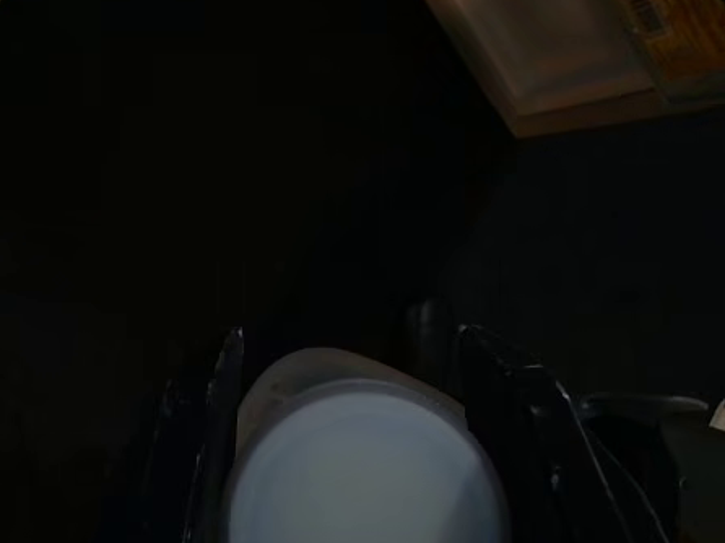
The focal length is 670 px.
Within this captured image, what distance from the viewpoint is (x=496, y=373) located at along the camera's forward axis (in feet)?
0.31

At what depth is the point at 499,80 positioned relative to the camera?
0.71m

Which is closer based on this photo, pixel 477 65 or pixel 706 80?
pixel 706 80

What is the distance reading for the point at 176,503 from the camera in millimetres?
69

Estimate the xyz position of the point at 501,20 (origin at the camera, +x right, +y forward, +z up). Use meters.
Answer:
(0.135, 0.663, 0.245)

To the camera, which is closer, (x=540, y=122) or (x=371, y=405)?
(x=371, y=405)

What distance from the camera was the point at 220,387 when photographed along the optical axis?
0.09 m

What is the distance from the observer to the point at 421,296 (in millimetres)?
722

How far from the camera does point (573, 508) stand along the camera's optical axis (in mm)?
73

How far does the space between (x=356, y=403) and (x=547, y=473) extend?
0.077ft

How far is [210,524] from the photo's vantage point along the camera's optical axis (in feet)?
0.24

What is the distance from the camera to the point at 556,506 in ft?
0.24

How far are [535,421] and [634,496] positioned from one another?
1.4 cm

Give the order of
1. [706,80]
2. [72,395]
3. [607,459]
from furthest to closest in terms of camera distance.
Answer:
1. [72,395]
2. [706,80]
3. [607,459]

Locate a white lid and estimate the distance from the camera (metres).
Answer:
(364, 532), 0.079 metres

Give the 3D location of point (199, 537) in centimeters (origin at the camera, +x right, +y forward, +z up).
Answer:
(-1.8, 7.0, -2.9)

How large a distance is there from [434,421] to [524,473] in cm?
1.3
